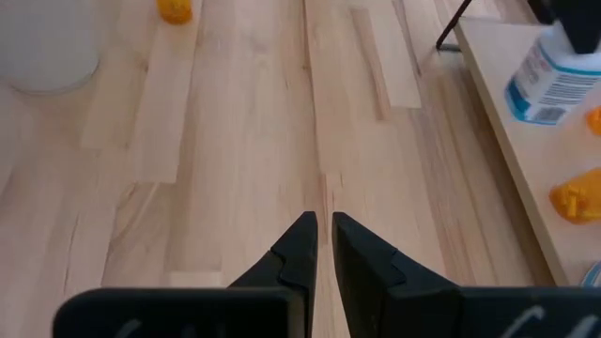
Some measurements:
Operator: What lateral correction lines the TCP up with the orange bottle at <575, 196>, in metres? Format: JSON Count left as positive.
Robot: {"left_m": -0.234}
Operator: How far are the gripper fingertips from the white bottle at <556, 78>, in metres? Format: JSON
Robot: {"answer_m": 0.234}
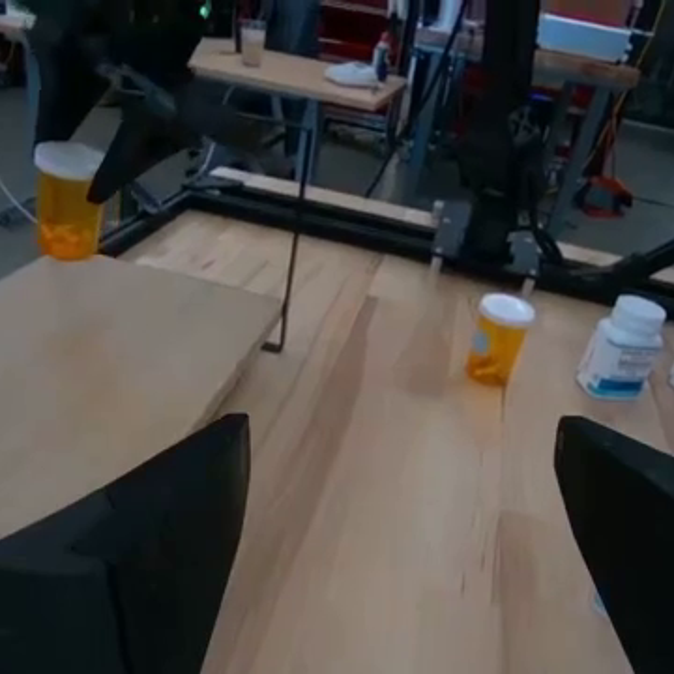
Operator: What lateral correction lines the TCP up with the white medicine bottle at <628, 343>, in metres? Format: JSON Positive means left.
Robot: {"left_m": -0.208}
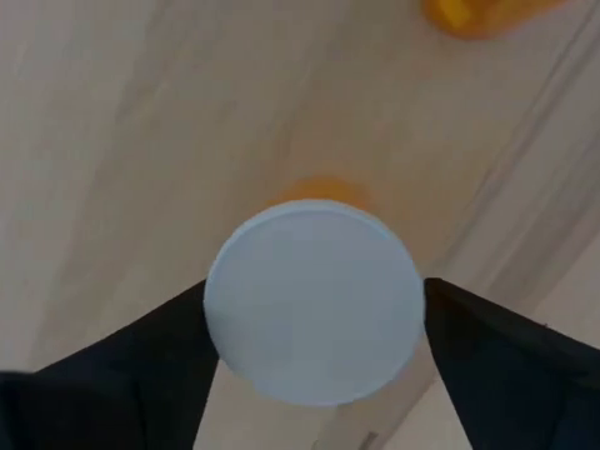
Operator: What lateral correction lines the TCP up with the white cap at <315, 300>, in metres? Format: JSON Count left as positive.
Robot: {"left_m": 0.006}
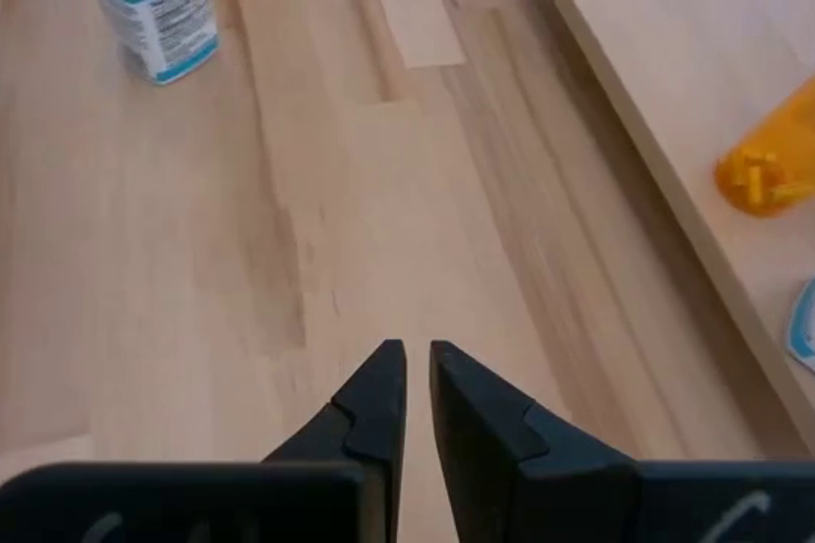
Operator: What lateral correction lines the TCP up with the orange bottle at <796, 156>, in metres? Format: JSON Use signs: + is left.
Robot: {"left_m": -0.169}
